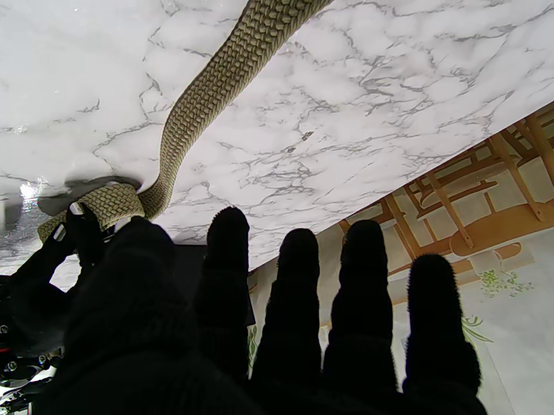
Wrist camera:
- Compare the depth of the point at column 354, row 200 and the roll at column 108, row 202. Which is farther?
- the point at column 354, row 200
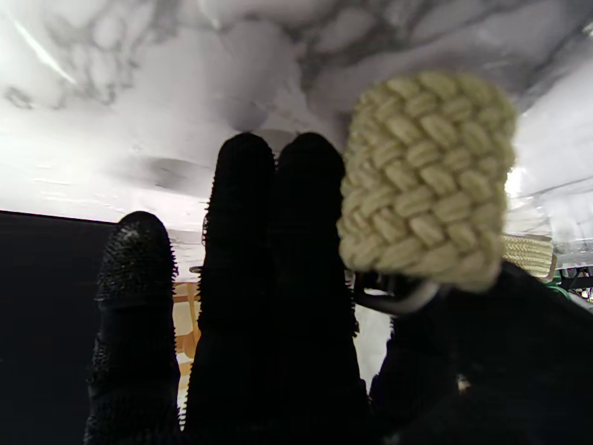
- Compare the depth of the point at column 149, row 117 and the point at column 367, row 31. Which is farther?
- the point at column 149, row 117
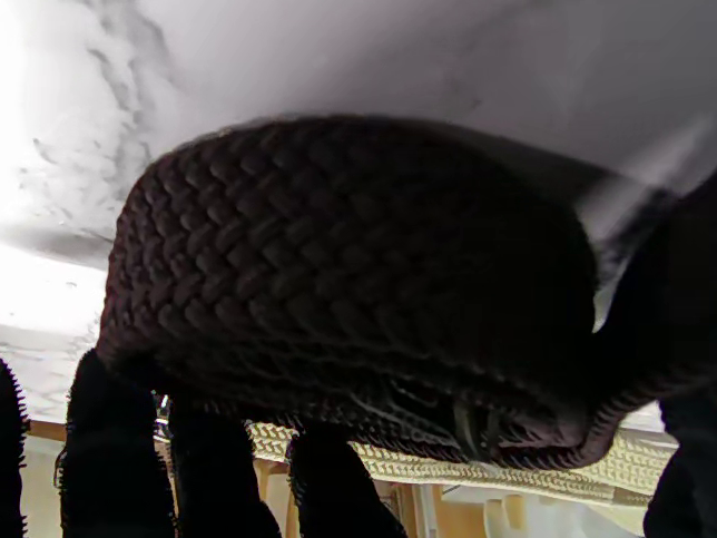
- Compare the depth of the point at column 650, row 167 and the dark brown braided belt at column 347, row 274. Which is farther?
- the point at column 650, row 167
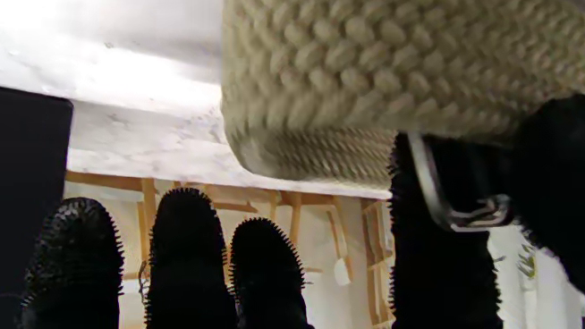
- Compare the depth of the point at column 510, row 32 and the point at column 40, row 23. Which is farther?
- the point at column 40, row 23
